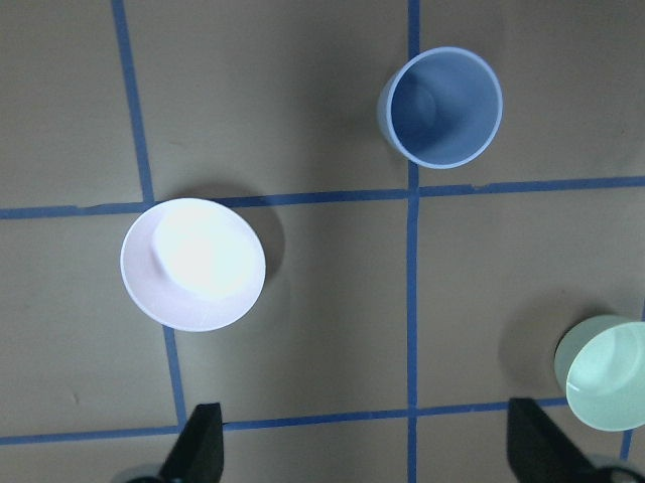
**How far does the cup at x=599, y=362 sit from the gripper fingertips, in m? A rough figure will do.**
~0.44 meters

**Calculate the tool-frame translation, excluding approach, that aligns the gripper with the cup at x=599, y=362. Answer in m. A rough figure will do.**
0.27 meters right, 0.11 meters down

